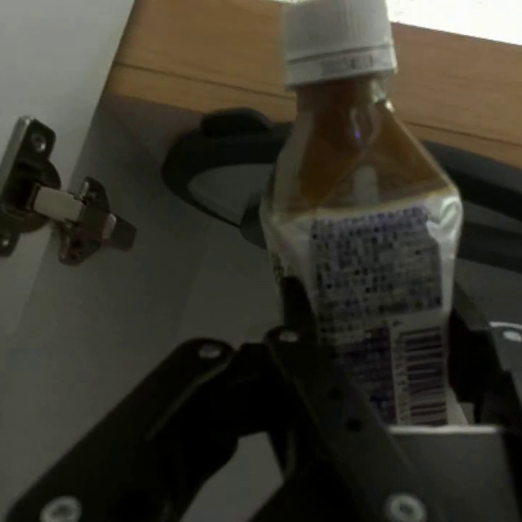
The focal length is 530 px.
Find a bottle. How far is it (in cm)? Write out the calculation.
Pixel: (361, 205)
Edge pixels: (261, 207), (462, 215)
Span in pixels = √((462 − 261)² + (215 − 207)²) = 201 px
Real span ≈ 5.3 cm
Distance = focal length × real span / span in pixels = 530 × 5.3 / 201 = 14.0 cm
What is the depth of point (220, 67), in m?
0.28
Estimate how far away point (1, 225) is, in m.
0.23
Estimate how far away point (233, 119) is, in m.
0.27
